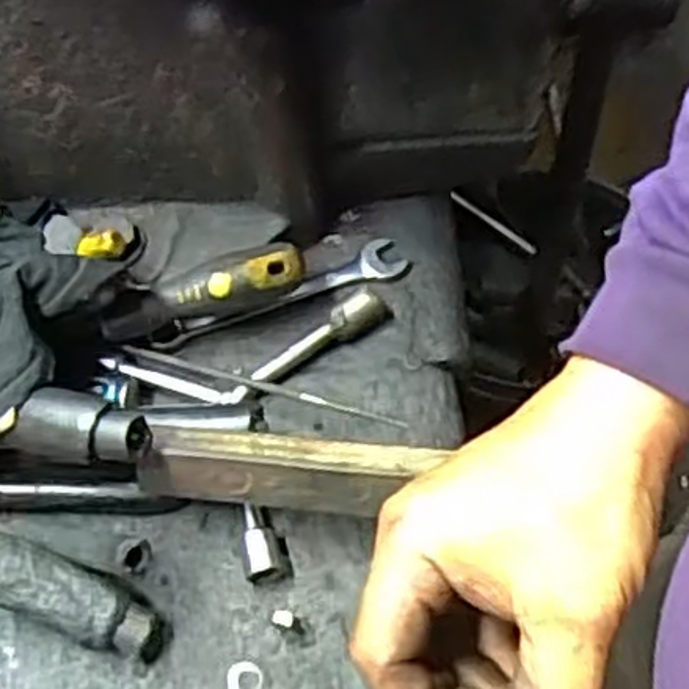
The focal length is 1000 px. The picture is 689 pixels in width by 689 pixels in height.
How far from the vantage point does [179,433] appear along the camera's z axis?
18.25 inches

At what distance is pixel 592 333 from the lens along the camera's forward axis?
37.3 centimetres

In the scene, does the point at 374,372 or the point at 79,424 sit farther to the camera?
the point at 374,372

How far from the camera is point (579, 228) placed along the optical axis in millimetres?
1125

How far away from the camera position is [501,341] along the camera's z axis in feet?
3.79

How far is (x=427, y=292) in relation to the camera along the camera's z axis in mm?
557

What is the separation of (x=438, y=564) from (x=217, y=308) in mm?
215

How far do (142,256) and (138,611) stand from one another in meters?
0.19

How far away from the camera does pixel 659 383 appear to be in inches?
13.95

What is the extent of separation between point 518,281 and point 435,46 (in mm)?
687

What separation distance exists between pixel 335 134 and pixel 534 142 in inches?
4.25

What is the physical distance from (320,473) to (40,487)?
142 mm

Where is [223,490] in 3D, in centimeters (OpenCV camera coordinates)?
(-5.6, 6.6, 46.0)

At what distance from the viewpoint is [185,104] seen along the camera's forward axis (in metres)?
0.48

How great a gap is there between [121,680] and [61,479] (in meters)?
0.10

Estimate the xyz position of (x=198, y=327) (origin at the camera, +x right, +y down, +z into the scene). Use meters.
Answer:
(-0.079, -0.010, 0.540)

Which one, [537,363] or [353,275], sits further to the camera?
[537,363]

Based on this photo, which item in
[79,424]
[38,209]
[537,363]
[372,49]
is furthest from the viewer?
[537,363]

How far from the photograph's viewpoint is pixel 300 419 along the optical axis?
51.9 centimetres

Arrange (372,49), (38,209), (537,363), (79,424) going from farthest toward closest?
(537,363)
(38,209)
(372,49)
(79,424)

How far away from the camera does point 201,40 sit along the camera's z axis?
1.434 feet

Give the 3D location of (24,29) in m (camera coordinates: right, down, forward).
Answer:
(-0.143, -0.142, 0.430)
